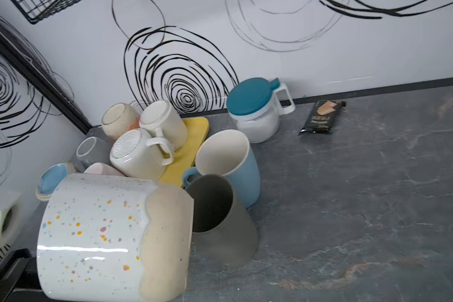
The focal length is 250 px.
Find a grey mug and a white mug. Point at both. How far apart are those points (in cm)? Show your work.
Grey mug: at (224, 238), depth ≈ 29.8 cm
White mug: at (137, 159), depth ≈ 47.9 cm
Difference across the image ≈ 18.9 cm
Depth difference = 47.9 − 29.8 = 18.1 cm
Straight-line distance = √(difference across the image² + depth difference²) = √(18.9² + 18.1²) = 26.2 cm
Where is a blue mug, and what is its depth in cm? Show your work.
Position in the image: (226, 157)
Edge pixels: (196, 154), (259, 174)
Apparent size = √((259 − 196)² + (174 − 154)²) = 66 px
Actual size ≈ 9.7 cm
Depth = focal length × actual size ÷ apparent size = 250 × 9.7 ÷ 66 = 36.7 cm
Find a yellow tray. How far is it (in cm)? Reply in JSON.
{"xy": [184, 154], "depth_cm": 54.2}
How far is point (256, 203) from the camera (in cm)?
40.8
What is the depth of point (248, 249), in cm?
34.4
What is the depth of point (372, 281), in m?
0.286
